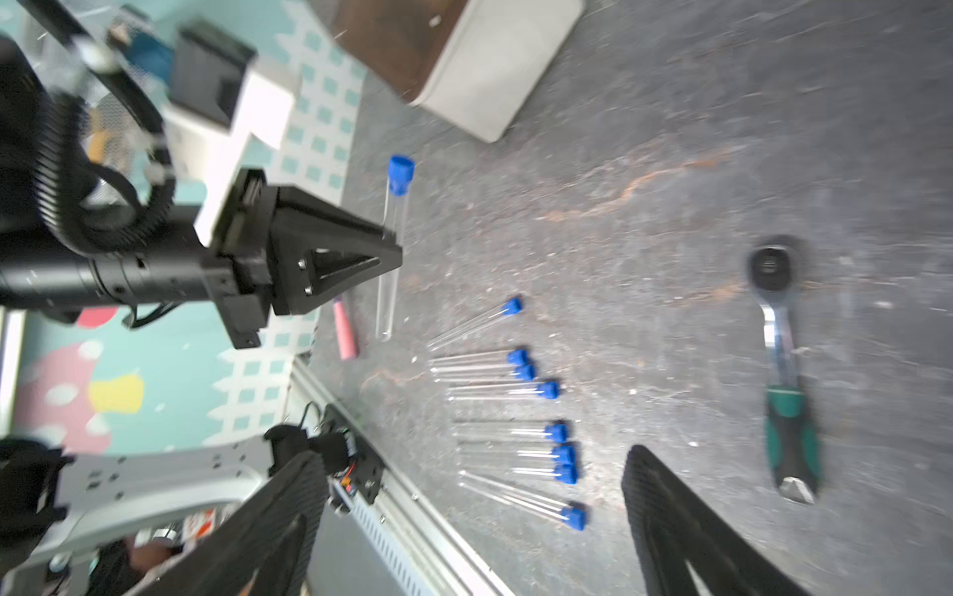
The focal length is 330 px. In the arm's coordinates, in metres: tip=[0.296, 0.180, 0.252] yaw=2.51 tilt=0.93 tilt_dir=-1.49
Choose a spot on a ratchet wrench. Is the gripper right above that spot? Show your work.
Ratchet wrench: pixel (772, 263)
Spot straight below the gripper: (667, 401)
Error right in the picture ≈ 0.076 m
Error up in the picture ≈ 0.091 m
Picture right, in the arm's axes = (cos(yaw), sin(yaw)) = (cos(2.51), sin(2.51)) = (-0.807, 0.590)
Picture up, in the arm's axes = (-sin(yaw), cos(yaw)) = (-0.590, -0.807)
Move = error right × picture right + error up × picture up = 0.076 × (-0.807, 0.590) + 0.091 × (-0.590, -0.807) = (-0.115, -0.029) m
Target = tip + move = (0.296, 0.180) + (-0.115, -0.029) = (0.181, 0.151) m
Distance to move = √((-0.115)² + (-0.029)²) = 0.119 m
Lined up (within 0.02 m)? 0.119 ≥ 0.02, so no
